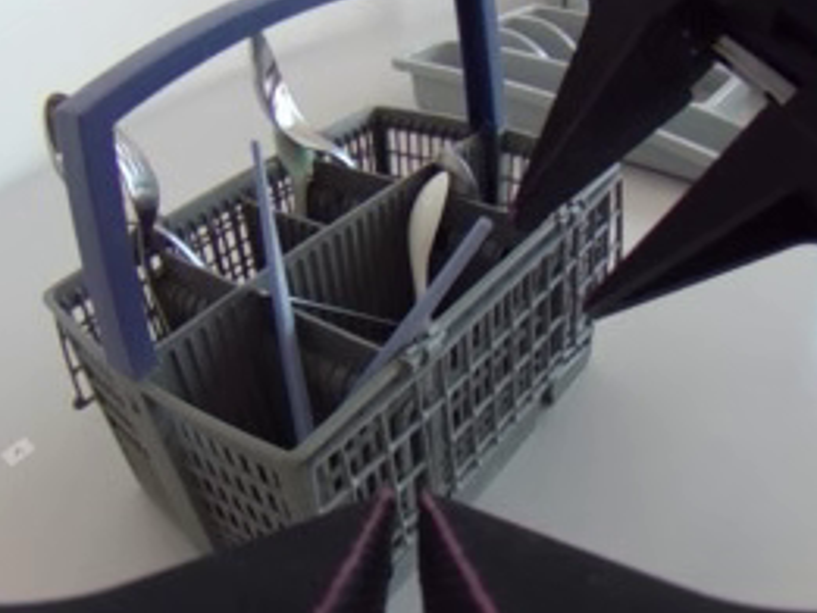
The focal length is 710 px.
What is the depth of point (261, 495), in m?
0.209
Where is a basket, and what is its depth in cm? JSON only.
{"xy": [421, 423], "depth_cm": 23.0}
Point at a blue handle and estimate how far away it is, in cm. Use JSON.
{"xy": [220, 29], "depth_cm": 19.4}
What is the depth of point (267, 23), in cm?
20.6
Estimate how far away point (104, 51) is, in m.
0.703
